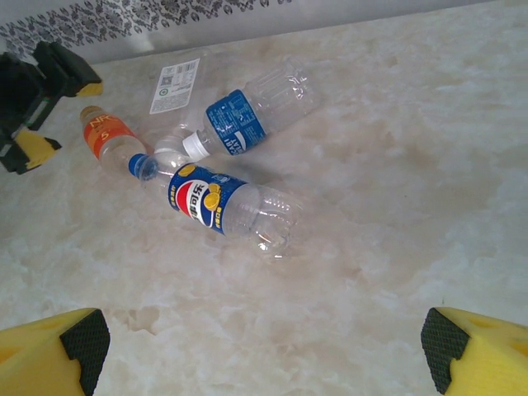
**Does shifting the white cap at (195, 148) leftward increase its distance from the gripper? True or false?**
True.

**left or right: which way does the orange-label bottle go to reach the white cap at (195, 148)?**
right

